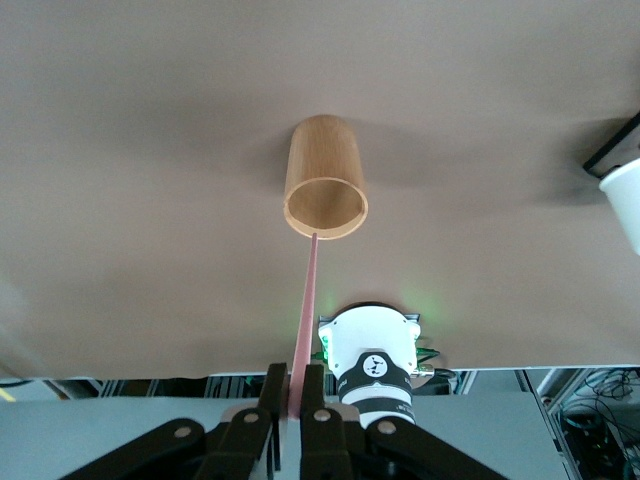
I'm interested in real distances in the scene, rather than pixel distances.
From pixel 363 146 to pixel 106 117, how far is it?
304 mm

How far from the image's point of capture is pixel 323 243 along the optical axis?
586 mm

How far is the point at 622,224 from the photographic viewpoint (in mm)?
401

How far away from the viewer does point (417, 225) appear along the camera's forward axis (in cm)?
56.1

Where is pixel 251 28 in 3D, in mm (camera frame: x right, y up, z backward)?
(-70, 212, -382)

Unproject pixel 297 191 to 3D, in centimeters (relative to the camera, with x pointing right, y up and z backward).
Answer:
(-2.6, 5.2, -40.5)

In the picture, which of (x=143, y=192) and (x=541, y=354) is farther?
(x=541, y=354)

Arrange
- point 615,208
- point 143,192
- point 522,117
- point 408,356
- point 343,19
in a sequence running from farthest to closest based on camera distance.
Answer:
point 408,356 → point 143,192 → point 522,117 → point 615,208 → point 343,19

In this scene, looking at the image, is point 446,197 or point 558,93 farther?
point 446,197

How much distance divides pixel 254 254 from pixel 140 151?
0.22 m

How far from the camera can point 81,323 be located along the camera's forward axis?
73.5 centimetres

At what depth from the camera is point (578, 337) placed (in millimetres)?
757

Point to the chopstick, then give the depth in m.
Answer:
(308, 310), 0.219 m

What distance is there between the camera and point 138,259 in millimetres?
611

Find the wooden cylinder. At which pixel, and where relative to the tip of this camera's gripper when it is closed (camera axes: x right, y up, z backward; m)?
(324, 188), offset (0.013, 0.121, -0.282)

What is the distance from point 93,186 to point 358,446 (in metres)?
0.53

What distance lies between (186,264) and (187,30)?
351 mm

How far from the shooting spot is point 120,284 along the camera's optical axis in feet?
2.15

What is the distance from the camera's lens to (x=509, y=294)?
66.6 cm
